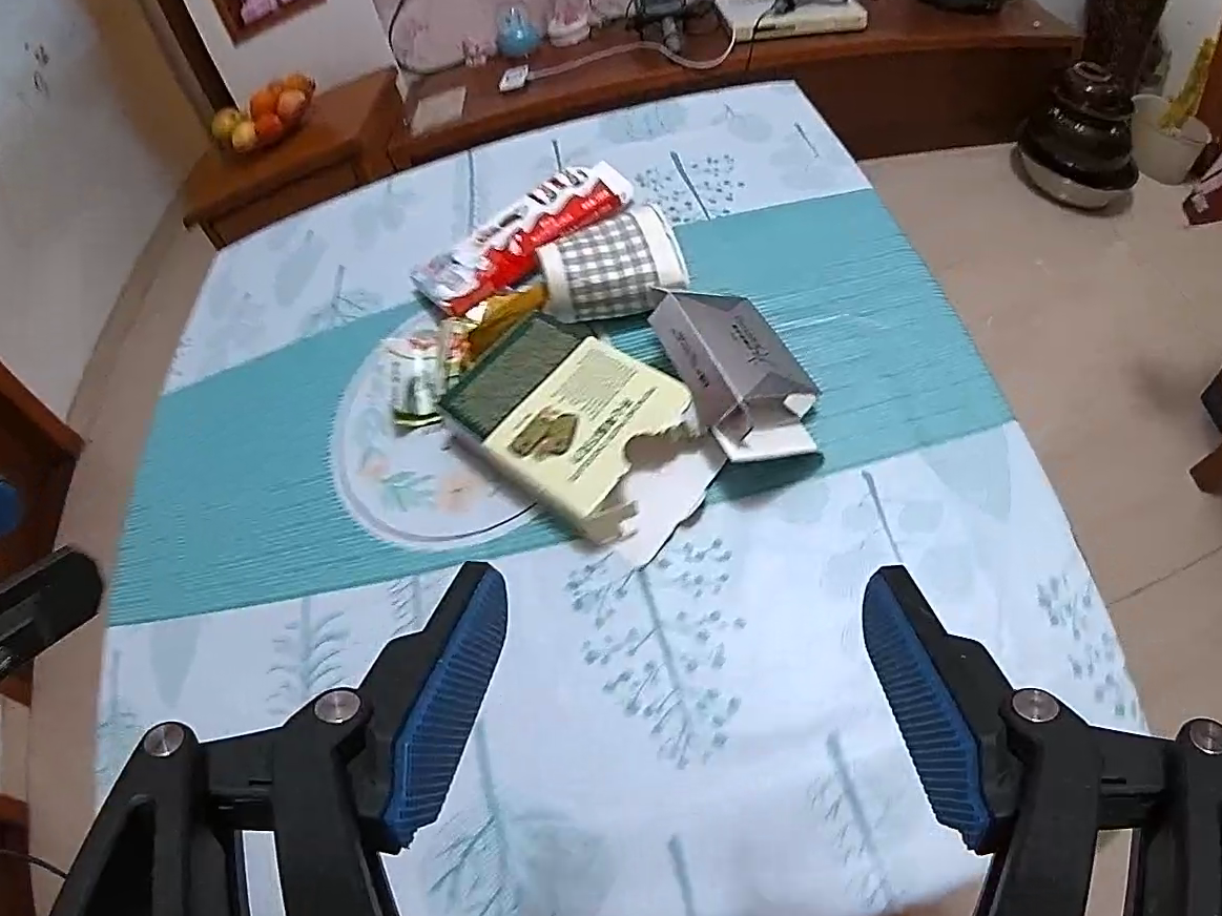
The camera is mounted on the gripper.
If the crumpled small wrapper at pixel (416, 380) were shoved straight away from the grey checked paper cup at pixel (616, 264), which way would it slide in the camera's view, left or right? -> left
When shrinking the frame from the right edge only, which survives the crop longest, the crumpled small wrapper at pixel (416, 380) or the grey checked paper cup at pixel (616, 264)? -> the crumpled small wrapper
